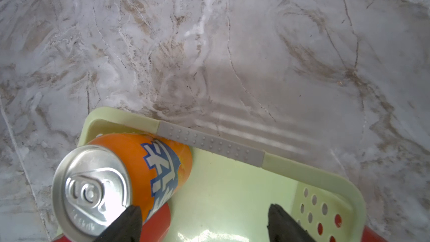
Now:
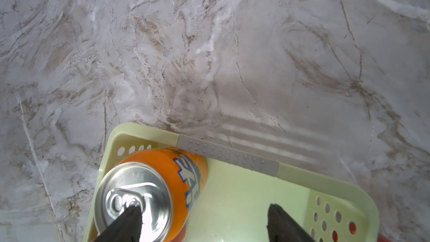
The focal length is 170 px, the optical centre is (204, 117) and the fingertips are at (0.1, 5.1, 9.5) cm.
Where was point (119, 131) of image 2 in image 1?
[95, 116]
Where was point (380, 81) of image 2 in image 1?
[375, 70]
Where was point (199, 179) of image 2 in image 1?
[176, 167]
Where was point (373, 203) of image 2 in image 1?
[360, 196]
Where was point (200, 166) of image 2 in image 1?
[183, 155]
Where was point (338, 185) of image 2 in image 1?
[326, 176]
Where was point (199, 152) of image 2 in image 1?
[181, 140]
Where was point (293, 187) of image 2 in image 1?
[280, 179]
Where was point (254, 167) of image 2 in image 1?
[238, 157]
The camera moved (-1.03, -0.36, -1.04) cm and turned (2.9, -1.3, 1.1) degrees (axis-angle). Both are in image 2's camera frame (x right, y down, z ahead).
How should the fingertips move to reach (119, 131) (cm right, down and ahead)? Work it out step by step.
In image 1: (95, 116)
Lens distortion: small
With the camera's turn undone = (95, 116) rotated by (-2.9, 1.3, -1.1) degrees = (100, 127)
Shift in x = 100 − 119 = -19 px
Pixels from centre = 100 − 204 = -104 px
Depth = (focal length × move right − pixels from centre × move ahead) / shift = (170 × (-1.03) − (-104) × (-1.04)) / (-19) = (-175.1 − 108.16) / (-19) = -283.26 / (-19) = 14.9 cm
Right of the camera = (x − centre x) × depth / focal length = (119 − 204) × 14.9 / 170 = -7.5 cm
Down from the camera = (y − centre y) × depth / focal length = (131 − 117) × 14.9 / 170 = 1.2 cm
From the fingertips = (right, down, depth) − fingertips = (-7.5, 1.2, 14.9) − (0.1, 5.1, 9.5) = (-7.6, -3.9, 5.4) cm
Is that point where the fingertips would close? no
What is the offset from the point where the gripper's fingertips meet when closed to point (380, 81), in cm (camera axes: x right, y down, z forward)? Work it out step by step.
In image 1: (375, 70)
Lens distortion: small
With the camera's turn undone = (375, 70) rotated by (-2.9, 1.3, -1.1) degrees = (380, 75)
Shift in y = 75 − 81 = -6 px, too small to triangulate
Depth by eye ≈ 18.7 cm
Right of the camera ≈ 19.4 cm
Down from the camera ≈ -3.7 cm
From the fingertips = (right, down, depth) − fingertips = (19.4, -3.7, 18.7) − (0.1, 5.1, 9.5) = (19.3, -8.8, 9.2) cm
Is that point where the fingertips would close? no
